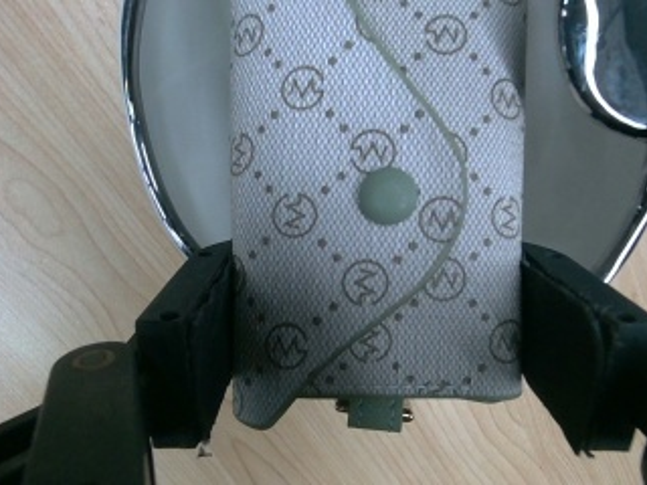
### From the camera, how far is the spot at (298, 118)?
Approximately 7.7 cm.

### How far does the camera sit from the white tray at (158, 152)?
Approximately 10.9 cm.

